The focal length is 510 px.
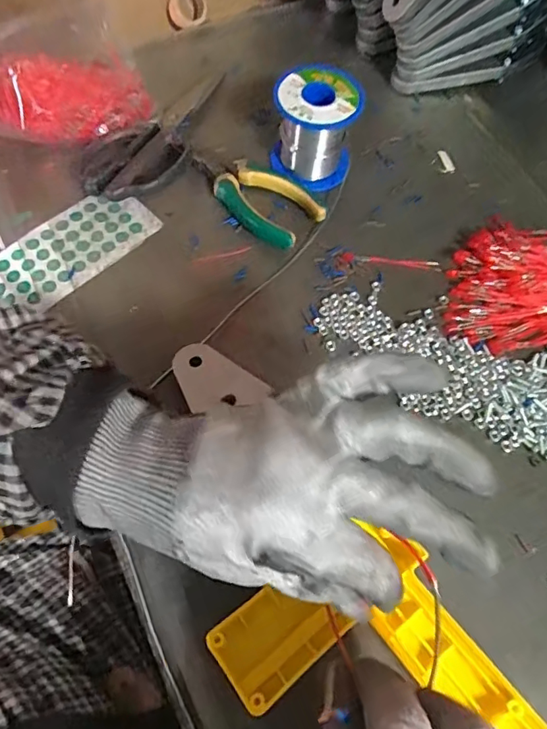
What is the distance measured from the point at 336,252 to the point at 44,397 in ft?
0.780

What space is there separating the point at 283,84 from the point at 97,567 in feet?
1.325

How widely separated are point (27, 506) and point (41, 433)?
0.108 feet

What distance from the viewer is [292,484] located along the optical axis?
18.0cm

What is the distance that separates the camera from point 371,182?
16.25 inches

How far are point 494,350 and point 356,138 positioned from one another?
21.4 centimetres

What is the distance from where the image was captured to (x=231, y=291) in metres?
0.363

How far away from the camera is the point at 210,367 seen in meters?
0.325

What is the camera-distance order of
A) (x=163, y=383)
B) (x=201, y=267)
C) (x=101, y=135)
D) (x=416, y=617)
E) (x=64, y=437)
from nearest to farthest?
(x=64, y=437)
(x=416, y=617)
(x=163, y=383)
(x=201, y=267)
(x=101, y=135)

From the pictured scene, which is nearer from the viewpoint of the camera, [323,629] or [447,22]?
[323,629]

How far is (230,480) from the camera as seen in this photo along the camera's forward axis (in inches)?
7.26

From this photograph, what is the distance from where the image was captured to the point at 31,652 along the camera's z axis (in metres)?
0.344

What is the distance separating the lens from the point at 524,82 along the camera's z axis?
1.547ft

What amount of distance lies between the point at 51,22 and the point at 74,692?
475 mm

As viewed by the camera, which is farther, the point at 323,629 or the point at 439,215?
the point at 439,215

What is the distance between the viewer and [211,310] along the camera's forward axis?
355mm

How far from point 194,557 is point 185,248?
0.239 m

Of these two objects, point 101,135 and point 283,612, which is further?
point 101,135

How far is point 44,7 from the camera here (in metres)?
0.390

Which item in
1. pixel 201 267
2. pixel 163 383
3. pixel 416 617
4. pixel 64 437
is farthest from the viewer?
pixel 201 267

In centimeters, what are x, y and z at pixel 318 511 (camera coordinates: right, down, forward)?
(1.6, 5.3, 18.3)

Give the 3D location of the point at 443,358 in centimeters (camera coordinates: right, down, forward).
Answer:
(11.5, -0.4, 34.7)

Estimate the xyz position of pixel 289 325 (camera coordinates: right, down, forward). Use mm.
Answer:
(11, -27, 353)
